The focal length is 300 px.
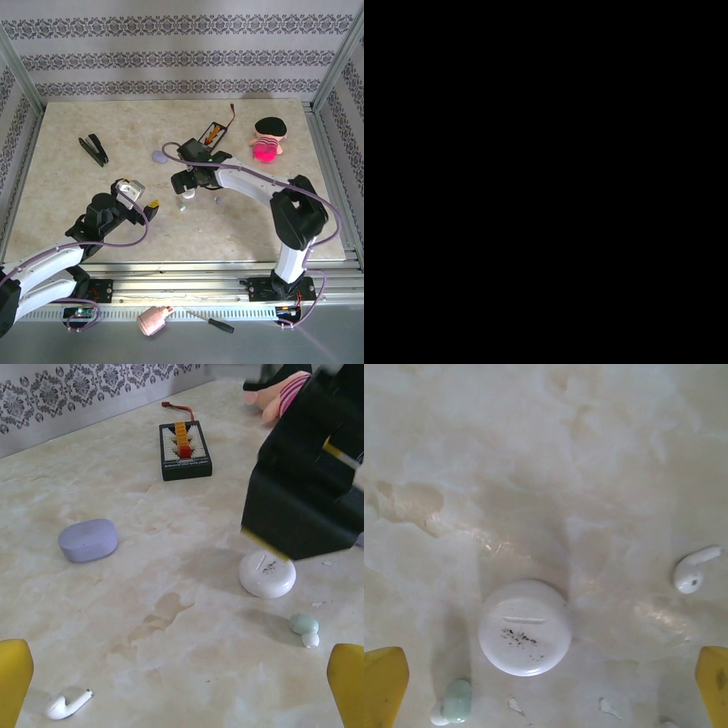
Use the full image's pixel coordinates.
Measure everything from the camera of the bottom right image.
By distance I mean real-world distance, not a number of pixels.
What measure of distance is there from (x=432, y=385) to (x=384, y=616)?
0.135m

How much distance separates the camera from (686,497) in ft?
0.548

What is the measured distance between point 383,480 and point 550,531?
99 mm

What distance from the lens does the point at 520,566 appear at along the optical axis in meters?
0.168

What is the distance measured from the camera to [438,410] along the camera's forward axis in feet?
0.559

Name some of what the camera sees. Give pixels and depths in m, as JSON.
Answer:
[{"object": "tabletop", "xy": [535, 455], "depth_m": 0.169}, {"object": "white round disc", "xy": [525, 627], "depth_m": 0.148}, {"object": "mint-green earbud", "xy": [457, 700], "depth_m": 0.155}, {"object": "white stemmed earbud", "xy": [695, 570], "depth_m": 0.159}]

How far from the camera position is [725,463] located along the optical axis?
16.7cm

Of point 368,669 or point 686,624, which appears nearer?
point 368,669

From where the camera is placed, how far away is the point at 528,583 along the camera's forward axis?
16.3 cm

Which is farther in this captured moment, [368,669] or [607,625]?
[607,625]

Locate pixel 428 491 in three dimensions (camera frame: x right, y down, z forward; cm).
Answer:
(-6.7, -3.1, 17.0)

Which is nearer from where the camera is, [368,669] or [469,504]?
[368,669]

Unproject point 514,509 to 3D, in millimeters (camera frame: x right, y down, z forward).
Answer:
(-18, -20, 169)

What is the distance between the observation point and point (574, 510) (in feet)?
0.551

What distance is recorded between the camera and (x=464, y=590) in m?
0.169

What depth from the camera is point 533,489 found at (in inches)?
6.64

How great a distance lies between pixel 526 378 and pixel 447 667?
0.556ft

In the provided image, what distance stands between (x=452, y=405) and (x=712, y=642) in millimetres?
199
